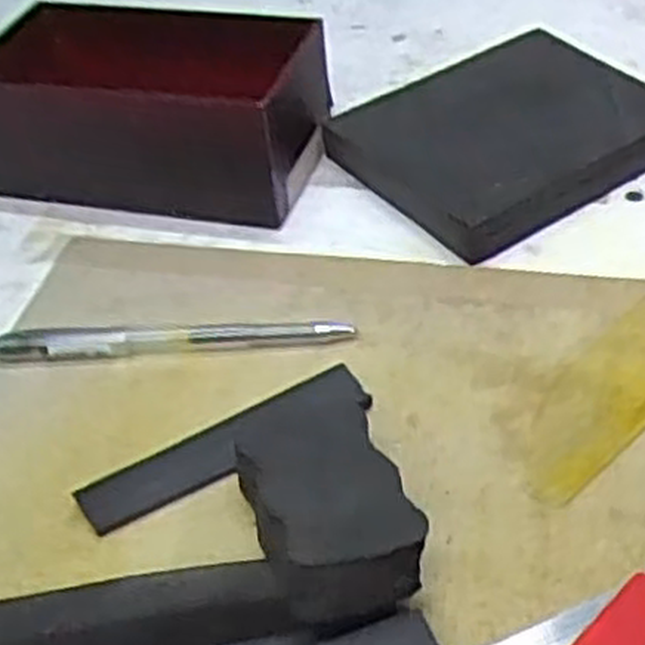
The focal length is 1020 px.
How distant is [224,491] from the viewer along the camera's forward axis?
0.36m

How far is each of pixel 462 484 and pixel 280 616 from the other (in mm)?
86

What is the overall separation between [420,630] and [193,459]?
0.391 ft

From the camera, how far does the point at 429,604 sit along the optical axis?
1.046 ft

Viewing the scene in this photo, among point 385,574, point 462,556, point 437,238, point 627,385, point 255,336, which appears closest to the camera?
point 385,574

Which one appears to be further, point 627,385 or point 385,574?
point 627,385

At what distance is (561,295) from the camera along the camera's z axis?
0.43 metres

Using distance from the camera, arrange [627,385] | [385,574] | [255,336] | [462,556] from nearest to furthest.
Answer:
[385,574], [462,556], [627,385], [255,336]

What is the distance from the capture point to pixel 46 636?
30.5 cm

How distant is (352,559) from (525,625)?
0.193ft

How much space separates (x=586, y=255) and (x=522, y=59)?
143 mm

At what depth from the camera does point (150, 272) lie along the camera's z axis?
1.549 ft

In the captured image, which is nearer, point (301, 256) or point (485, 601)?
point (485, 601)

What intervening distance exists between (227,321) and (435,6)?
0.34m

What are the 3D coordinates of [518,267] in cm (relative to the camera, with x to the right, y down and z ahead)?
(8.6, -2.4, 44.6)

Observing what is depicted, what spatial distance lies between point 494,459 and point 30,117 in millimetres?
280

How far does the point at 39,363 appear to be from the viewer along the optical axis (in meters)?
0.42

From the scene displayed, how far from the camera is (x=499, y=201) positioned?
0.45 m

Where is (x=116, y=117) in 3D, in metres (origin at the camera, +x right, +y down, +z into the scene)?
(-0.094, -0.093, 0.484)

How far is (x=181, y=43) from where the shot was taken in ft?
1.78

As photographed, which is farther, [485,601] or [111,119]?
[111,119]

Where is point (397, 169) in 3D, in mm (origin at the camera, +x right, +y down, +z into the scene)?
(36, -72, 488)

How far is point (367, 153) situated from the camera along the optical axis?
0.50 m
